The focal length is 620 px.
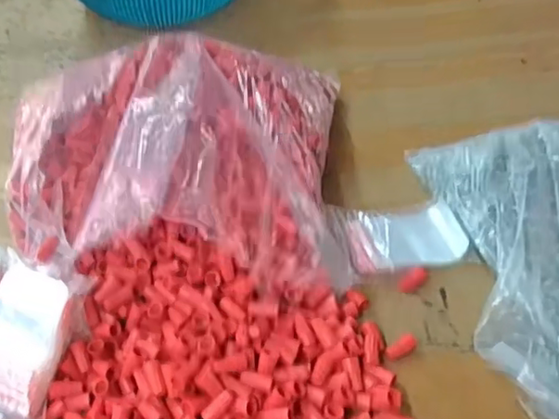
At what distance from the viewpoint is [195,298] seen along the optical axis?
439mm

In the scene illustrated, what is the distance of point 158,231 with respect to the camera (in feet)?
1.521

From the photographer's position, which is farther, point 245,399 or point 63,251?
point 63,251

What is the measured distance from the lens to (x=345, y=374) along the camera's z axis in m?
0.415

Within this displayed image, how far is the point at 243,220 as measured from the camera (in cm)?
48.2

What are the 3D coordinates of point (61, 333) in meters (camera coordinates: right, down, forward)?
(-0.148, 0.084, 0.403)

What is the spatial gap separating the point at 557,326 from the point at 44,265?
362 millimetres

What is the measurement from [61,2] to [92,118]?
37.7 cm

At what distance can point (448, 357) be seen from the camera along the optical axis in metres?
0.448

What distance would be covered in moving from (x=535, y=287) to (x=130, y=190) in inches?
11.87

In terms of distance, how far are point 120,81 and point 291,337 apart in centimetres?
25.7

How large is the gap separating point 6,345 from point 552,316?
0.379m

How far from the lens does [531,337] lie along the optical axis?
1.484ft

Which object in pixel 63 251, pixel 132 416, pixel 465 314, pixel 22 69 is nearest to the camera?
pixel 132 416

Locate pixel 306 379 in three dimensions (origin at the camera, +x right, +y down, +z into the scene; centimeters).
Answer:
(1.7, 11.1, 40.5)

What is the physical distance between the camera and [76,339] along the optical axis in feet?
1.370

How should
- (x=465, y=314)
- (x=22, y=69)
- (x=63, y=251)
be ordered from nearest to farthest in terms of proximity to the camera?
(x=63, y=251) → (x=465, y=314) → (x=22, y=69)

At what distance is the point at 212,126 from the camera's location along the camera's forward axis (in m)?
0.511

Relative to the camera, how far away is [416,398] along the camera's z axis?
0.426 meters

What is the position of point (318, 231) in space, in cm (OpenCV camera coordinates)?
(2.9, 1.7, 47.9)

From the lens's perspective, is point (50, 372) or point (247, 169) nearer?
point (50, 372)

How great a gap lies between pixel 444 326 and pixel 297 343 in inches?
4.67

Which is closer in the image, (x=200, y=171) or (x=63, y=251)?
(x=63, y=251)
